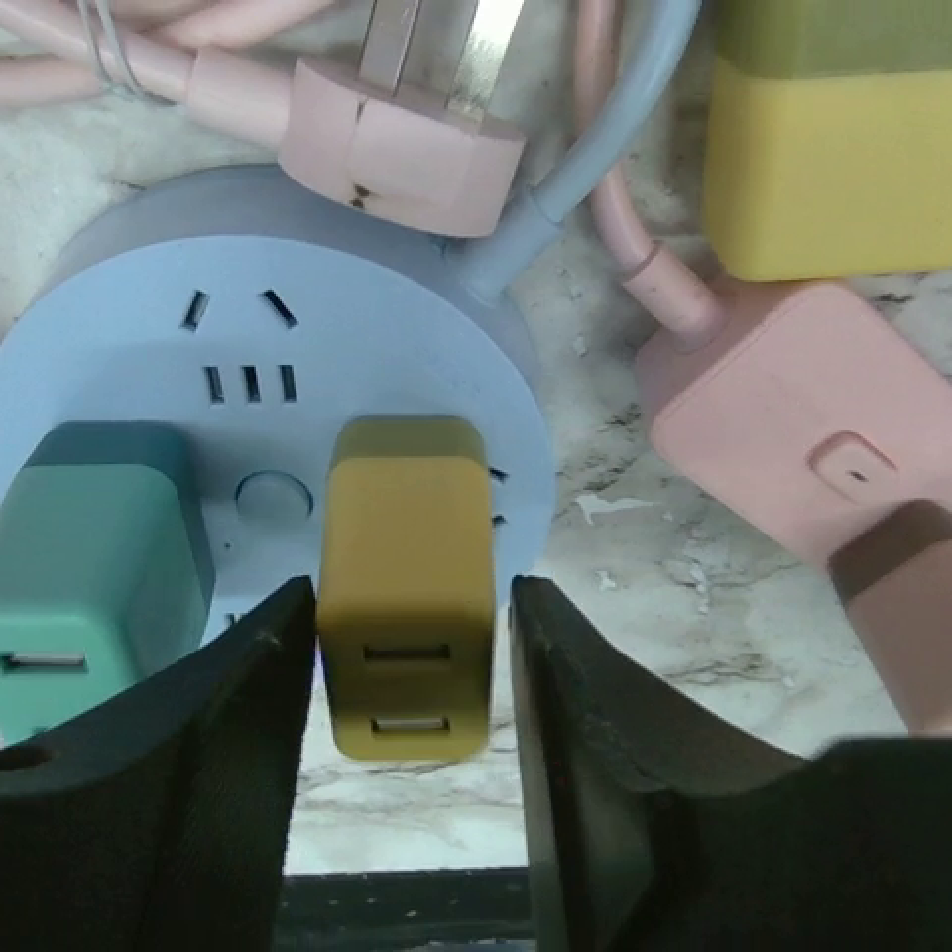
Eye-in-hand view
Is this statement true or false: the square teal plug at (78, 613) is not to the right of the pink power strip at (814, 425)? true
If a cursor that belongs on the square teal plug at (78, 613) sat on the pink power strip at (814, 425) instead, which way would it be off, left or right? right
